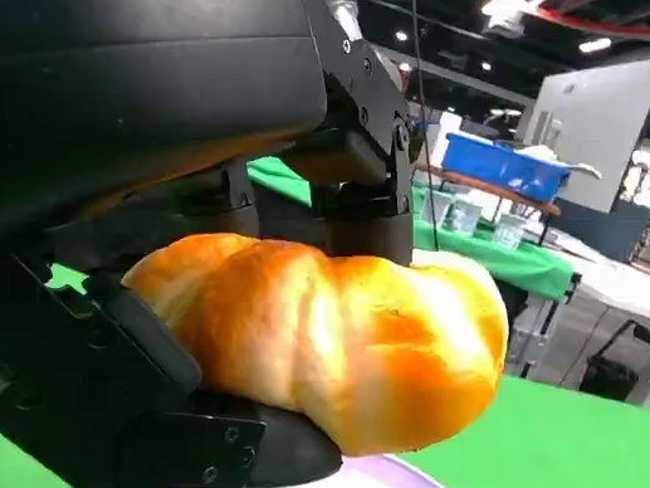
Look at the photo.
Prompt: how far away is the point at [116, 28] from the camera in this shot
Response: 6 centimeters

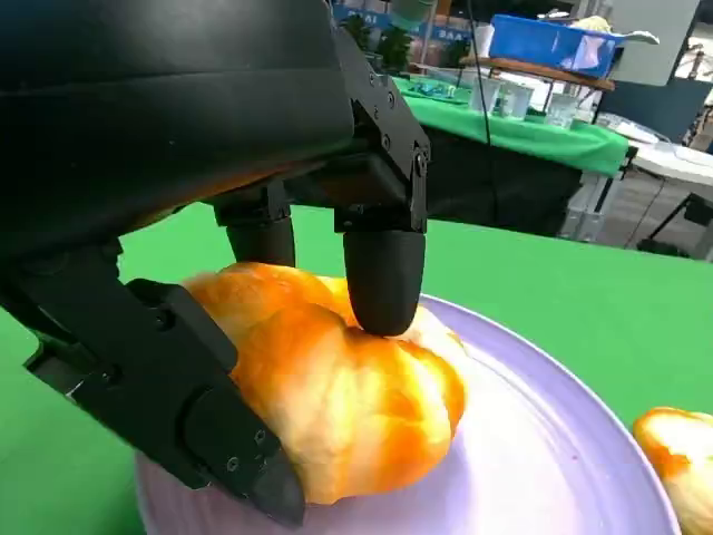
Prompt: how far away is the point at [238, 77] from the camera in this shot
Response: 7 centimeters

